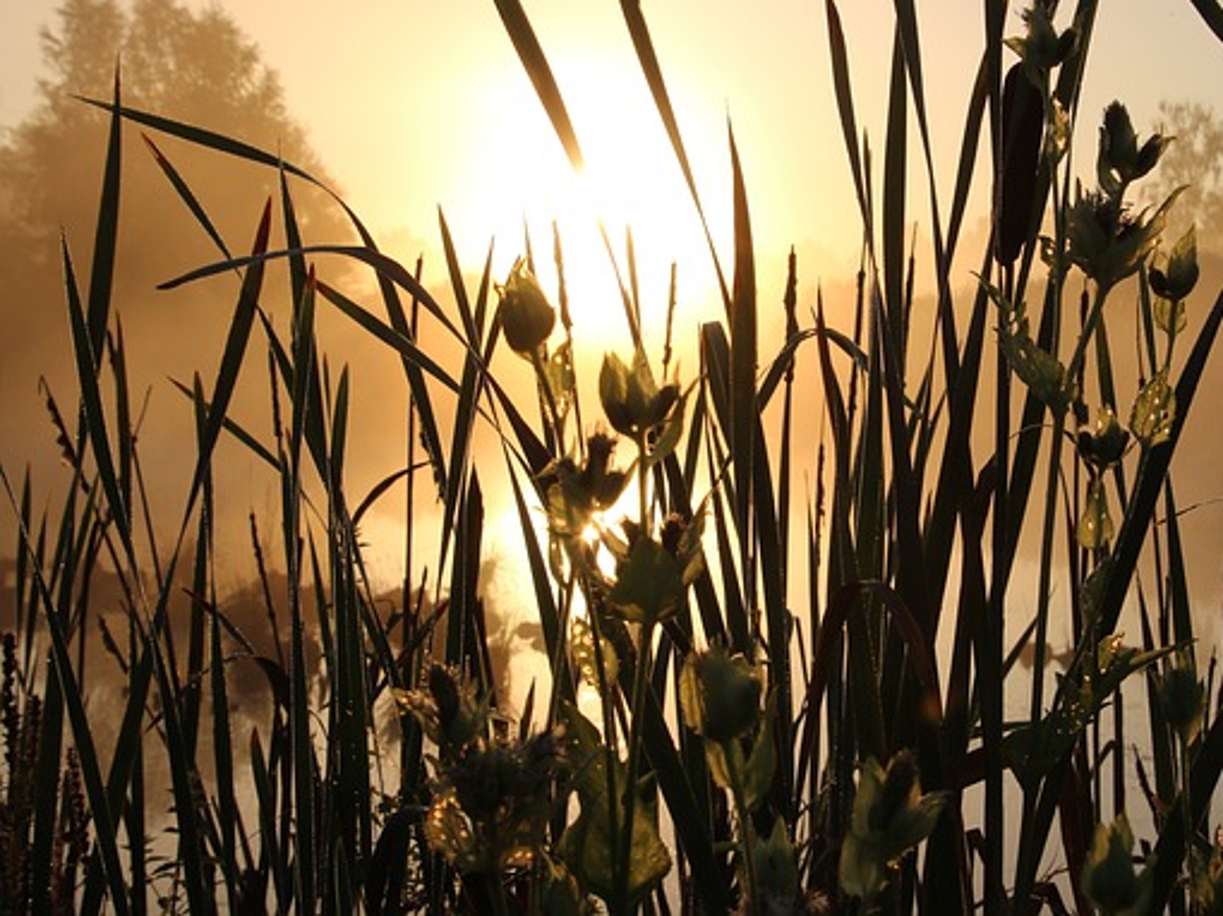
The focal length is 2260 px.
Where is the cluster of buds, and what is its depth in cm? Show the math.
Location: (485, 778)
Endpoints: (435, 665), (523, 869)
Span in the image = √((523 - 435)² + (869 - 665)²) = 222 px
Actual span ≈ 9.1 cm
Depth = focal length × actual span / span in the image = 2260 × 9.1 / 222 = 92.6 cm
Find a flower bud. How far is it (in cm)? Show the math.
Location: (523, 310)
Endpoints: (519, 260), (528, 353)
Span in the image = √((528 - 519)² + (353 - 260)²) = 93 px
Actual span ≈ 4.1 cm
Depth = focal length × actual span / span in the image = 2260 × 4.1 / 93 = 99.6 cm
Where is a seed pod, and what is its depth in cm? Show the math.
Location: (1017, 164)
Endpoints: (1008, 264), (1025, 63)
Span in the image = √((1025 - 1008)² + (264 - 63)²) = 202 px
Actual span ≈ 11.2 cm
Depth = focal length × actual span / span in the image = 2260 × 11.2 / 202 = 125.3 cm
